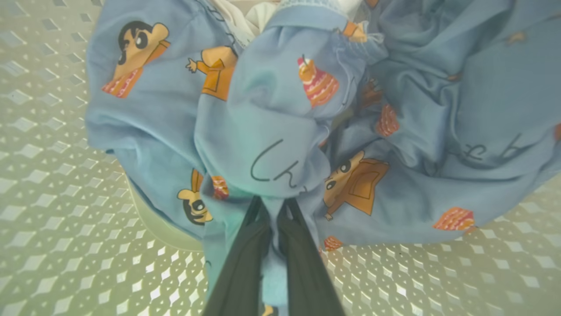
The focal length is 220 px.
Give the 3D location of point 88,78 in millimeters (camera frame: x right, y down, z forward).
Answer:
(-106, -42, 115)

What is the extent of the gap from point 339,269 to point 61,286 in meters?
0.151

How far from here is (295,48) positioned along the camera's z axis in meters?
0.076

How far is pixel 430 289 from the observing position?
0.392 feet

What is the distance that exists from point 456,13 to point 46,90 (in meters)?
0.178

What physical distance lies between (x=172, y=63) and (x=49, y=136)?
68 mm

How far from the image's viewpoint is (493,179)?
83 mm

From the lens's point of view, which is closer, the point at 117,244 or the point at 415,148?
the point at 415,148

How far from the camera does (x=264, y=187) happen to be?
8.0cm

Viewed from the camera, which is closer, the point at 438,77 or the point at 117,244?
the point at 438,77

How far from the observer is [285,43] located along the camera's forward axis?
0.249 feet

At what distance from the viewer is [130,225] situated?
0.443 feet

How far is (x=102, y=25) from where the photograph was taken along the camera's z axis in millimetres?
110

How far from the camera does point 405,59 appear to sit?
0.314 feet

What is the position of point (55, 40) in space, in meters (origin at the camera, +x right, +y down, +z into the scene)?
(-0.109, -0.055, 0.099)

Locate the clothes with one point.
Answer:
(280, 131)

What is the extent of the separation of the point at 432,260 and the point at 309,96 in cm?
13.1
